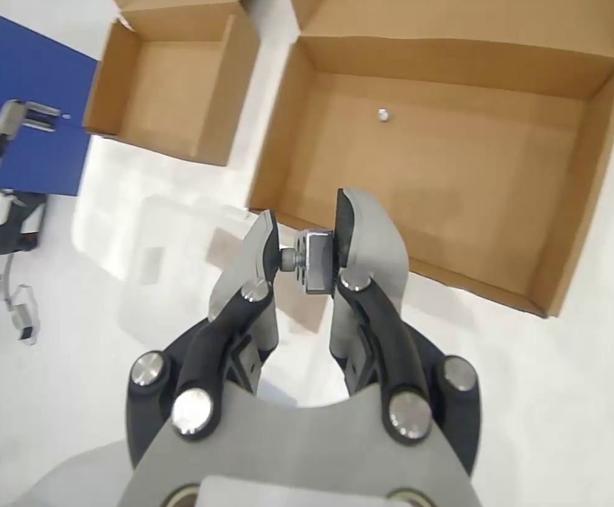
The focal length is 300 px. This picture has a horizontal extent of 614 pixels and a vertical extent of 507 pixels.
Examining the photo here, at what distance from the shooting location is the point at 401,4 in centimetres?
27.6

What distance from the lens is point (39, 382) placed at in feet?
6.385

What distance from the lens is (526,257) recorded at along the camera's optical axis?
0.293m

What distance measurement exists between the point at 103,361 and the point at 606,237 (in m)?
2.090

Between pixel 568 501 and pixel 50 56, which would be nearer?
pixel 568 501

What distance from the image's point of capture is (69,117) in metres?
1.144

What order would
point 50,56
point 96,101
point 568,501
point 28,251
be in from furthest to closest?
point 28,251 > point 50,56 > point 96,101 > point 568,501

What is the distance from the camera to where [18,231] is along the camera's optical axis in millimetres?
1948

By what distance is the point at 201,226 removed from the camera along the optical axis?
1.545ft

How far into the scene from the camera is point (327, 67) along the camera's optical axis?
353mm

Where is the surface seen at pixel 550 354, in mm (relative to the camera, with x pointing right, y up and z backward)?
(236, -97, -295)

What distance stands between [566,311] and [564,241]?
0.274 feet

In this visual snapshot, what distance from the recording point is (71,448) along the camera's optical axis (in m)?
1.782

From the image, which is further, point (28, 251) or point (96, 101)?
point (28, 251)

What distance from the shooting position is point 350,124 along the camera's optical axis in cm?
35.6

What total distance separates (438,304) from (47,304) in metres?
2.508

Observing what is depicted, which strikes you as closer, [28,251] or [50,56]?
[50,56]

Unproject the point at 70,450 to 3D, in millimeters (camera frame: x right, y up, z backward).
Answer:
(-1424, -1206, -1784)

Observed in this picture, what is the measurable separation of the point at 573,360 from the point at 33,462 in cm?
304.0

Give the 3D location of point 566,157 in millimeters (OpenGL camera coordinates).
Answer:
(253, 92, -273)

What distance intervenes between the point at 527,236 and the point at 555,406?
165mm

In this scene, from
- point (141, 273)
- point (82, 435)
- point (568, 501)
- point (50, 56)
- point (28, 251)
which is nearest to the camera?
point (568, 501)

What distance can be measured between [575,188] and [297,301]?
0.312 m
